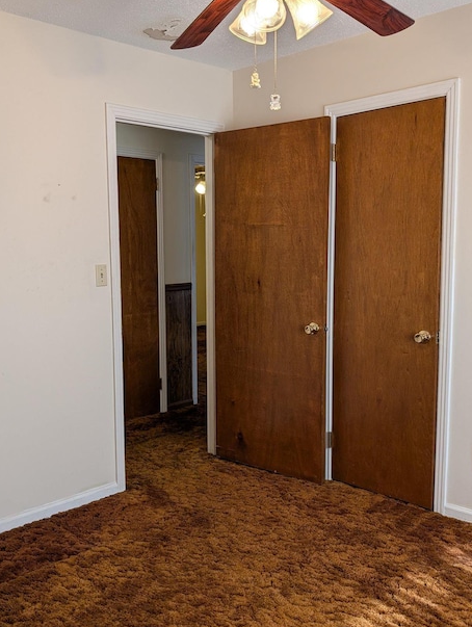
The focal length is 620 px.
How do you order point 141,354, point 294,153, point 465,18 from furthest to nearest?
point 141,354
point 294,153
point 465,18

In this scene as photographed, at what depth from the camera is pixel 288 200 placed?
3.47m

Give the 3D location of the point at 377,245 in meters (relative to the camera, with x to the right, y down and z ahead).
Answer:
(0.72, -0.35, 3.26)

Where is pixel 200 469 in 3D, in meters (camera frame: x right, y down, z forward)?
(-0.22, 0.94, 3.74)

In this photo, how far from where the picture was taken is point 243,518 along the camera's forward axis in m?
3.07

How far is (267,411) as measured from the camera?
145 inches

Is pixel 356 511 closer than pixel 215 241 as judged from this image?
Yes

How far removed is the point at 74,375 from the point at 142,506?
2.52 ft

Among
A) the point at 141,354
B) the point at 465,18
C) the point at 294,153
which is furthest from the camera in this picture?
the point at 141,354

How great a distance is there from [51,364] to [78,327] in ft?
0.78

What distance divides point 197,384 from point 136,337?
0.81 meters

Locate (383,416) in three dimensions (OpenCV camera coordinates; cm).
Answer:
(77, 54, 331)

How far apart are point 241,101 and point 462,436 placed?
2.29 meters

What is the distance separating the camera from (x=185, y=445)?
164 inches

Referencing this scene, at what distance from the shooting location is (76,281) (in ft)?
10.3

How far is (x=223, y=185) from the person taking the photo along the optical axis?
374cm

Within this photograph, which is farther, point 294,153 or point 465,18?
point 294,153

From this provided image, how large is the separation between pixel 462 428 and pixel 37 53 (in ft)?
8.81

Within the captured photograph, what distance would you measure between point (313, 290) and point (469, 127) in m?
1.09

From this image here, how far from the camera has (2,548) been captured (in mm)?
2726

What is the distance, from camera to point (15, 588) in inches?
95.5

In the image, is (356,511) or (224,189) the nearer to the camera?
(356,511)

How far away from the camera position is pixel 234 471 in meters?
3.71
